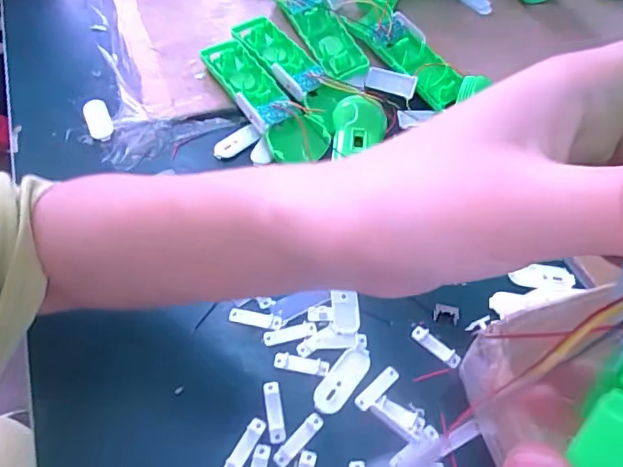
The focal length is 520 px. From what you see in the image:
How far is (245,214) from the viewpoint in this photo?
176mm

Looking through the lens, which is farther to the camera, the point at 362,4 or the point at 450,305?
the point at 362,4

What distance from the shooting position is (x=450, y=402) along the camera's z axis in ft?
1.145

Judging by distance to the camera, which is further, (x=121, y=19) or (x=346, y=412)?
(x=121, y=19)

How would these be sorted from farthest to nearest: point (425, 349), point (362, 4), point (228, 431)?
point (362, 4)
point (425, 349)
point (228, 431)

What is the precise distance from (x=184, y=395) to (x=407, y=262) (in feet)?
0.860

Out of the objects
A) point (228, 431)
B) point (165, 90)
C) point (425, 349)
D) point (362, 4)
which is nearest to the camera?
point (228, 431)

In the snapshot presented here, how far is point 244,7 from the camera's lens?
56.5 centimetres

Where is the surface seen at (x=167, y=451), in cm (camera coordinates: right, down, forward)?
(-8.9, 13.5, 33.3)

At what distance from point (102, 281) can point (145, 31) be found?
1.197ft

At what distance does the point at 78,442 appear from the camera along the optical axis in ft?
1.081

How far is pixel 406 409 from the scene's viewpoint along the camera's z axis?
345 mm

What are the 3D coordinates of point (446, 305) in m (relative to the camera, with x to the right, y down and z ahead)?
(0.100, 0.053, 0.383)

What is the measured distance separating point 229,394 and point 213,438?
2.8cm

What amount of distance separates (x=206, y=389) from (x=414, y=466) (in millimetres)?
141

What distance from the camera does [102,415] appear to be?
338 millimetres

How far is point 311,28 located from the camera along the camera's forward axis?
528 millimetres

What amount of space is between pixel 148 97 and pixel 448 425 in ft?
1.230

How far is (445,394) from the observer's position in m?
0.352

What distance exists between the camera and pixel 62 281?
0.929ft

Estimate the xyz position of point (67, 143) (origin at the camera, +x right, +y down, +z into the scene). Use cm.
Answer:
(-21.8, -8.1, 46.6)

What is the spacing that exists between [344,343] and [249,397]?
7.3cm
